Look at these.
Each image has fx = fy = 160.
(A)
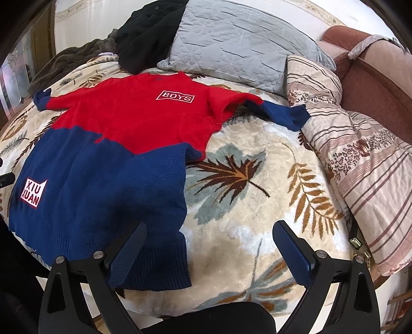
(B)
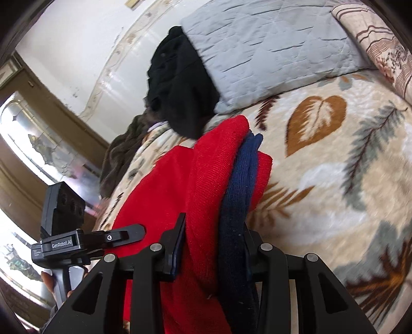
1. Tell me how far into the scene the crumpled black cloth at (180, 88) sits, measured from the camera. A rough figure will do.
I'd estimate 38 cm.
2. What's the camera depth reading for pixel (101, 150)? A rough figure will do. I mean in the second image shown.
That's 105 cm.
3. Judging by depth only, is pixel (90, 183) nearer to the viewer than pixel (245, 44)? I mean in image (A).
yes
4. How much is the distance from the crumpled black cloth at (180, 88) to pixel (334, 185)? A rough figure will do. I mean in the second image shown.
~41 cm
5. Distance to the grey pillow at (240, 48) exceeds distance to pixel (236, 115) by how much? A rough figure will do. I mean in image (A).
It's 5 cm farther away.
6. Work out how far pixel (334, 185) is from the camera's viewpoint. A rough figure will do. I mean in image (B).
Its depth is about 14 cm.
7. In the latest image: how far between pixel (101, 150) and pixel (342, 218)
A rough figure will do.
~139 cm
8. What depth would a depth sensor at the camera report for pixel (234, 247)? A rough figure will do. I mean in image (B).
Roughly 9 cm.
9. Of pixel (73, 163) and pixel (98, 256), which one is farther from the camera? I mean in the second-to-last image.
Pixel (73, 163) sits farther back.
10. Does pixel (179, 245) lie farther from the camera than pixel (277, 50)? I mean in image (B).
no
